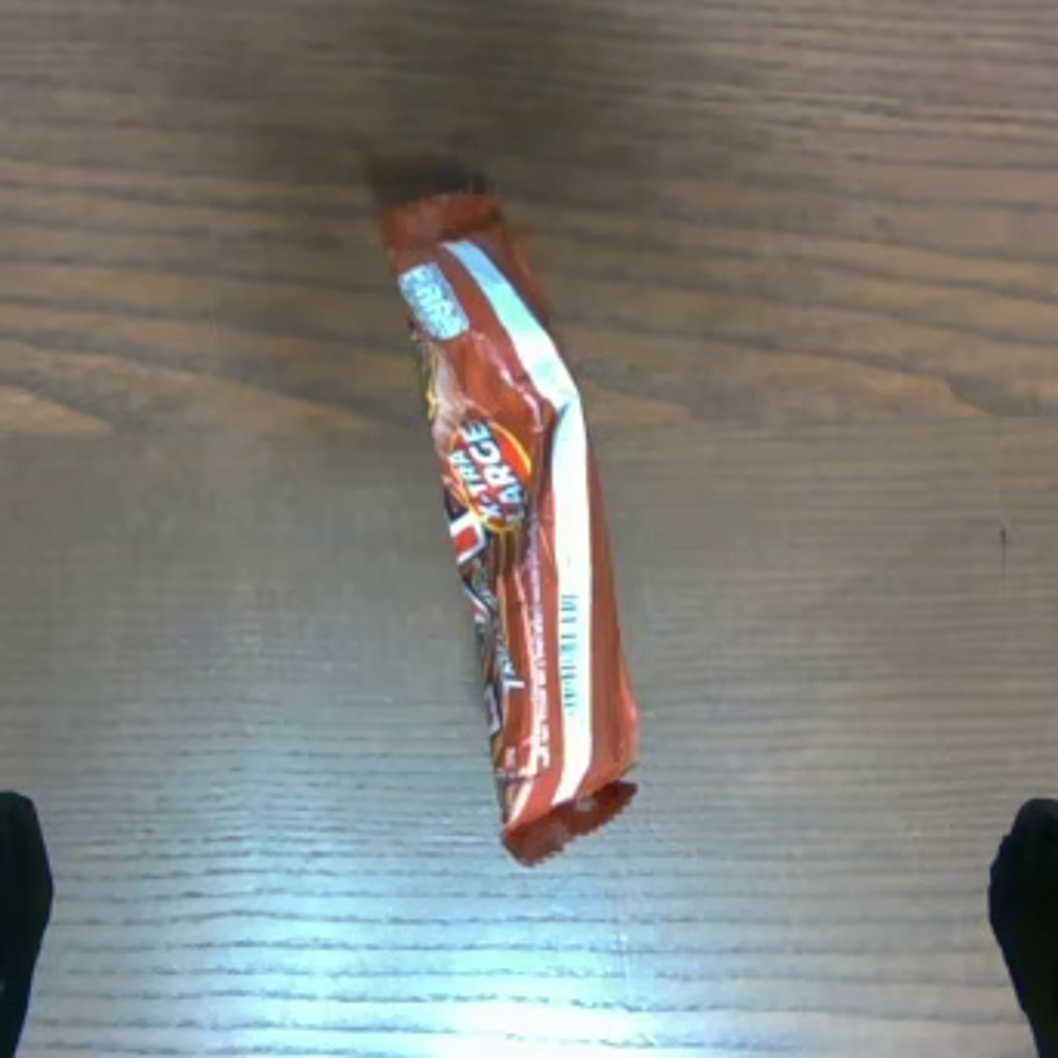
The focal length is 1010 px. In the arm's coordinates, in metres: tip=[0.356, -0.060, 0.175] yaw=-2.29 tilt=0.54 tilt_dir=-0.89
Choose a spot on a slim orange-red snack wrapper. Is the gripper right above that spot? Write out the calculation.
Slim orange-red snack wrapper: at (501, 396)
Where the gripper would land: (442, 673)
Gap right in the image: about 0.012 m
Gap up in the image: about 0.073 m
Image right, in the arm's axes = (cos(yaw), sin(yaw)) = (cos(-2.29), sin(-2.29)) = (-0.659, -0.752)
Image up, in the arm's axes = (-sin(yaw), cos(yaw)) = (0.752, -0.659)
Move = gap right * image right + gap up * image up = 0.012 * (-0.659, -0.752) + 0.073 * (0.752, -0.659) = (0.047, -0.057) m
New position = tip + move = (0.356, -0.060) + (0.047, -0.057) = (0.403, -0.117) m
Distance to move = sqrt(0.047^2 + (-0.057)^2) = 0.074 m
Lined up (within 0.02 m)? 0.074 >= 0.02, so no
